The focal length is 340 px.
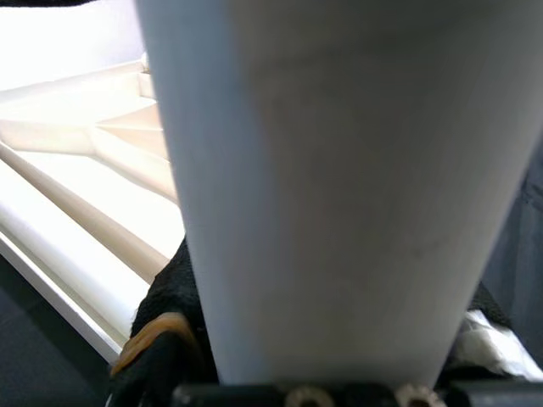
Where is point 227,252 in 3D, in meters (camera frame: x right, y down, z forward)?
(-0.008, 0.009, 0.059)

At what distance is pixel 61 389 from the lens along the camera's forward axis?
14.6 centimetres

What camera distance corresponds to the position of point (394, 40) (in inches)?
1.59

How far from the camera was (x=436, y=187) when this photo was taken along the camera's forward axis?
0.050 metres

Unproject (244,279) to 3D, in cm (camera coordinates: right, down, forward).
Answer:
(-0.5, 1.4, 6.0)

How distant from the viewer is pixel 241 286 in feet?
0.199

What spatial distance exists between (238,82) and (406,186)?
0.027 m

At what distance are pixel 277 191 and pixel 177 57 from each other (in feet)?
0.076

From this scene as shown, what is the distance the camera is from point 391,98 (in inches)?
1.74

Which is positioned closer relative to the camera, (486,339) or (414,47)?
(414,47)

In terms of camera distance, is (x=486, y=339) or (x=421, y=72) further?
(x=486, y=339)

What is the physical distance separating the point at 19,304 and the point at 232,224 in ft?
0.558

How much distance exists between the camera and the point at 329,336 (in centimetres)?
6.1

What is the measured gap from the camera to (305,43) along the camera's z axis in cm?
4.2

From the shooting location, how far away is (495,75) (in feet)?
0.144

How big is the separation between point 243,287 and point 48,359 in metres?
0.145

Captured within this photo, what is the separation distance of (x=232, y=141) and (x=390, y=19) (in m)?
0.025

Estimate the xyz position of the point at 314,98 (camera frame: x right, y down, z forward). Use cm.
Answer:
(0.5, -1.3, 4.4)

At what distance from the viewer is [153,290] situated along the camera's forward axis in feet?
0.216

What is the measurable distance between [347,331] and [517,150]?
0.039 meters
